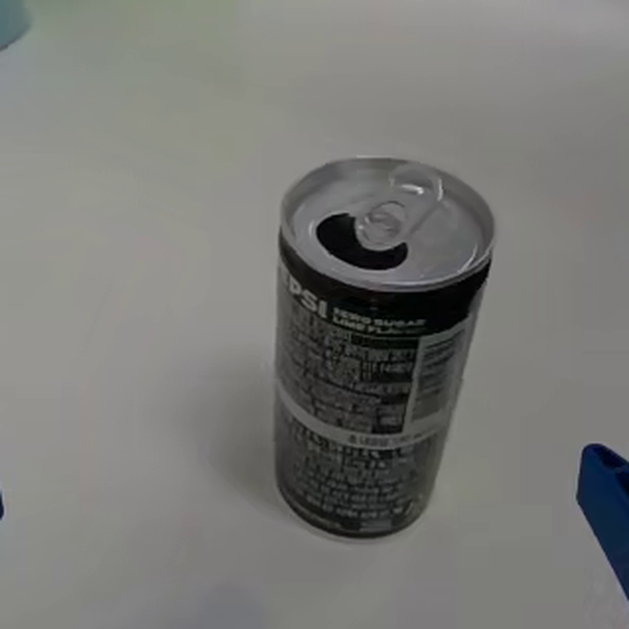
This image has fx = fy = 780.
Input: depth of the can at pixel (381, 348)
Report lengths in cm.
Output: 17.8 centimeters
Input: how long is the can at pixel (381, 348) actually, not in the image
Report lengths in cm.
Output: 11.3 centimeters
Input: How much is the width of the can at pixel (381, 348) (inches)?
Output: 1.9 inches
